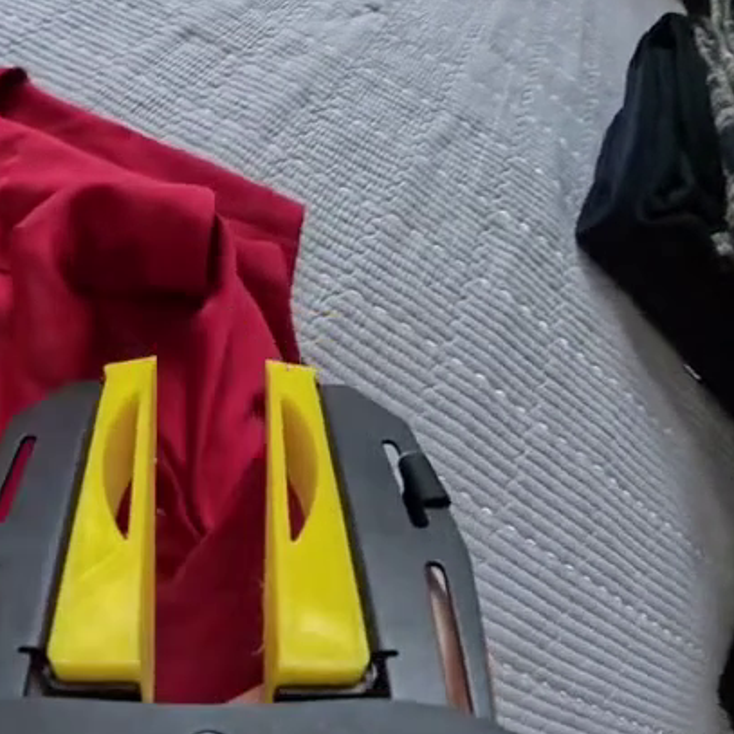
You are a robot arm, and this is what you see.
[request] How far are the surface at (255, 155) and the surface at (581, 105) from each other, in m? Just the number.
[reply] 0.391
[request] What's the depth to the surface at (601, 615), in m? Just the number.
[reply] 0.296
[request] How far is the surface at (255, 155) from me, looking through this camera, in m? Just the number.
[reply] 0.299
